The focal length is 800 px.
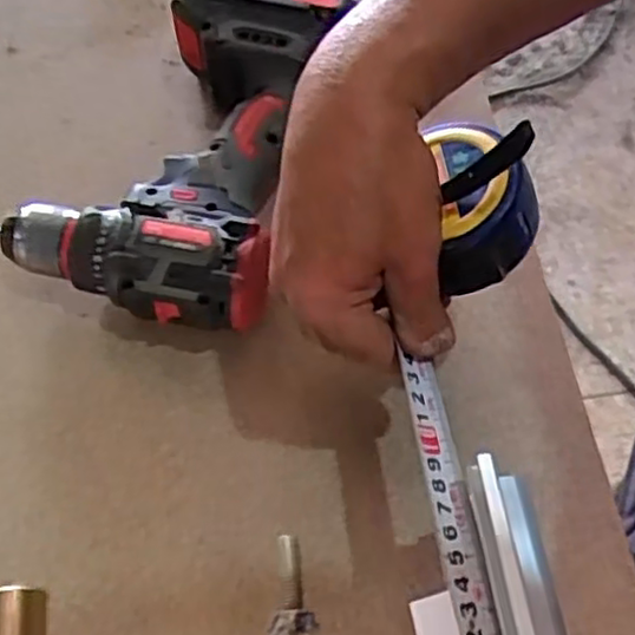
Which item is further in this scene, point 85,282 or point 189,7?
point 189,7

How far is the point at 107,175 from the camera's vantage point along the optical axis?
1.678 ft

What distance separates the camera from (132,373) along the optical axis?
43.4 cm

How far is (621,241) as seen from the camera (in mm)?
1701

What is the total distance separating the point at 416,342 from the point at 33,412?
0.707 feet

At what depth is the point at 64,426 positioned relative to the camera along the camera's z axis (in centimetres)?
42.2

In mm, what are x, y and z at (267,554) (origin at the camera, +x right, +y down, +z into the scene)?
(-25, 116, 385)

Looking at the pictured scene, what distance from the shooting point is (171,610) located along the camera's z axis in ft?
1.203

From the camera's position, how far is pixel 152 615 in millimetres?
366

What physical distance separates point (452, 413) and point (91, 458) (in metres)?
0.192

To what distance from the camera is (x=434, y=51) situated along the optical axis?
1.016ft

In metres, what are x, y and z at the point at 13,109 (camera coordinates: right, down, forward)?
(-0.196, -0.134, 0.520)

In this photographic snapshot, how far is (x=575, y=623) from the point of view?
1.199 feet

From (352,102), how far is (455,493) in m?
0.159

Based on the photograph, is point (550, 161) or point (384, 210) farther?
point (550, 161)

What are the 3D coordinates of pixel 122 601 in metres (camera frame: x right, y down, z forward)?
(-0.092, 0.133, 0.369)

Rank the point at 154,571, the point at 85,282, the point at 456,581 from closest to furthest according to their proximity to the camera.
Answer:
the point at 456,581 → the point at 154,571 → the point at 85,282

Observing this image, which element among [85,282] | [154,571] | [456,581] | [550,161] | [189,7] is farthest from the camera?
[550,161]

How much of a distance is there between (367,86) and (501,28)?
68mm

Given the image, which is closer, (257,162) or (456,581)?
(456,581)

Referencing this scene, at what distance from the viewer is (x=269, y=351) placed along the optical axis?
17.14 inches

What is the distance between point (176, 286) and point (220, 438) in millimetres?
82

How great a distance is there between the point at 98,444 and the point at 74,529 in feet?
0.154
